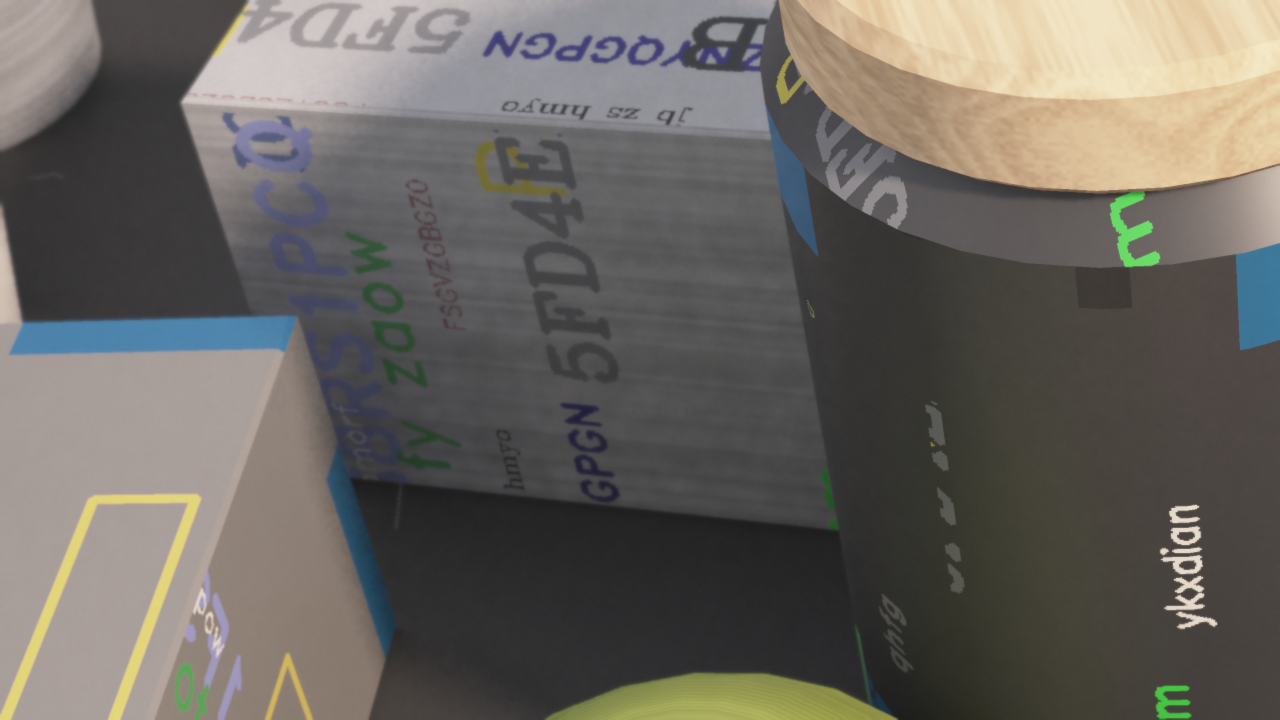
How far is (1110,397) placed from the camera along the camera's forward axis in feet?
0.976

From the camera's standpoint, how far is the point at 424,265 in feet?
1.426

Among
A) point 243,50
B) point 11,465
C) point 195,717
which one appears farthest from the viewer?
point 243,50

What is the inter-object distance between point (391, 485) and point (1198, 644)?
182 mm

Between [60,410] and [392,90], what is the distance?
6.6 cm

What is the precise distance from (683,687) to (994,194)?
0.076 meters

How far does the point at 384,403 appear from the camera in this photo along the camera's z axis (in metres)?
0.459

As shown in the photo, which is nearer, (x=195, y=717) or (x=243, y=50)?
(x=195, y=717)

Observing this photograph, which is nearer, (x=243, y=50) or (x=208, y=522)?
(x=208, y=522)

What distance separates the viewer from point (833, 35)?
292mm

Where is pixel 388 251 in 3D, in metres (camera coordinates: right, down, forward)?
(-0.037, -0.016, 0.435)

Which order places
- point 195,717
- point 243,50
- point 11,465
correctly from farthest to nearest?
1. point 243,50
2. point 11,465
3. point 195,717

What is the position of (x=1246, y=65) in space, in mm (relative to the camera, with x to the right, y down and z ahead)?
(57, -28, 275)

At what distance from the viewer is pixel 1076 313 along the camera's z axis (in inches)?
11.47

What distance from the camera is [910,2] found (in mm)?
290

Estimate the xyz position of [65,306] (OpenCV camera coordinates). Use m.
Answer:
(-0.101, -0.009, 0.521)

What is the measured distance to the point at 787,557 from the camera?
0.445m

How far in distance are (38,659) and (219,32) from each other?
9.33 inches

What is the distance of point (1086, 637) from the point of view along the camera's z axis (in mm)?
323

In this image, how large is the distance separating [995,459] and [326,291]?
16.1 centimetres

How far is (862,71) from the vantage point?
0.291 m

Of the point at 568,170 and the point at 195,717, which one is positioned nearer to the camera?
the point at 195,717

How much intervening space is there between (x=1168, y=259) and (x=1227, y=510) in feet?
0.116
